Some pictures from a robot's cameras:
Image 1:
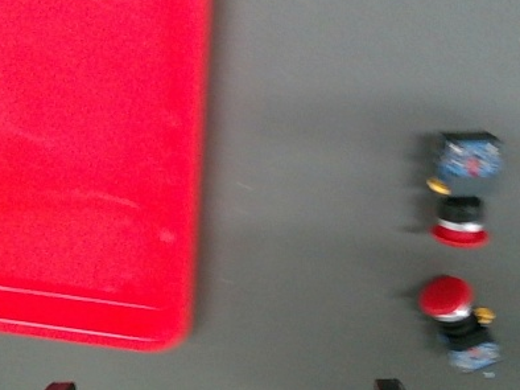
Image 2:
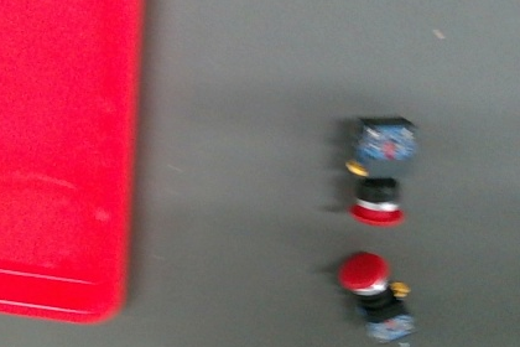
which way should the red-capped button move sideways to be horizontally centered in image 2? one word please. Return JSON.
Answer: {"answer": "left"}
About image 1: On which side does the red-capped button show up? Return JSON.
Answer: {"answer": "right"}
